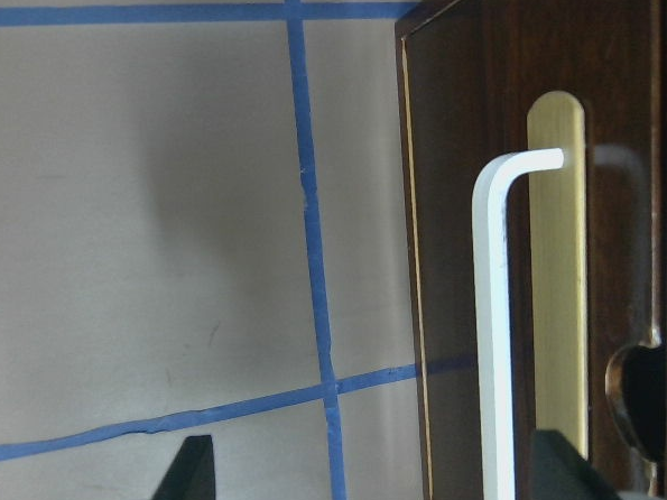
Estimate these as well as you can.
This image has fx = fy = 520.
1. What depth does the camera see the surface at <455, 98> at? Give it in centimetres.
It's about 26.9 centimetres away.
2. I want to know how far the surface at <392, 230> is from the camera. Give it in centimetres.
34.8 centimetres.
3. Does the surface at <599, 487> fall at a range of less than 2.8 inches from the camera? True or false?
false
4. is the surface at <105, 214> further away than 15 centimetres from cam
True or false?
true
